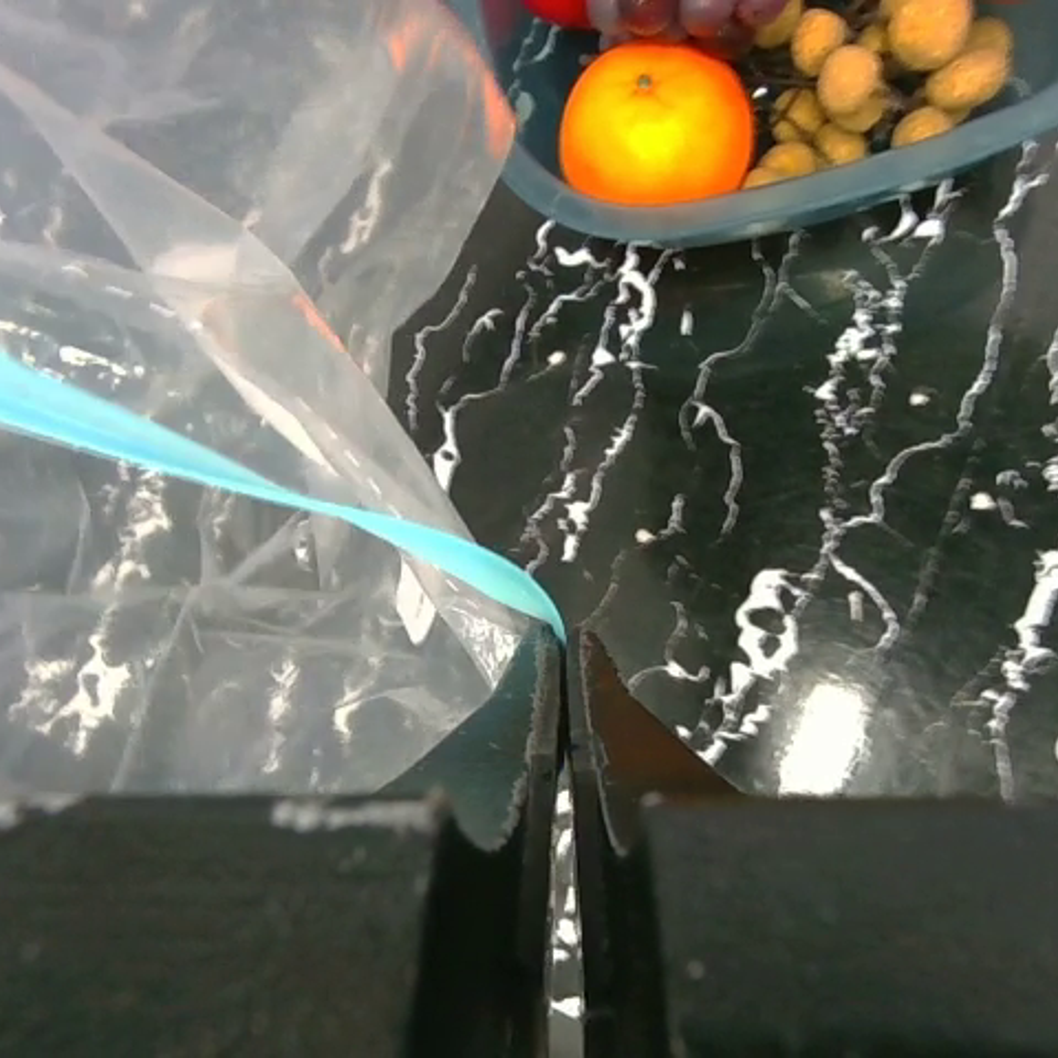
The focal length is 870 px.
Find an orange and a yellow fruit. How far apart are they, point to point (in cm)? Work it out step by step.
Orange: pixel (655, 126), depth ~ 31.8 cm
Yellow fruit: pixel (929, 31), depth ~ 30.5 cm
Offset across the image ~ 10.1 cm
Depth offset = 31.8 - 30.5 = 1.3 cm
Straight-line distance = sqrt(offset across the image**2 + depth offset**2) = sqrt(10.1**2 + 1.3**2) = 10.2 cm
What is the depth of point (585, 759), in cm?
9.1
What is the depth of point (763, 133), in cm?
36.2
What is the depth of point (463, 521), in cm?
39.0
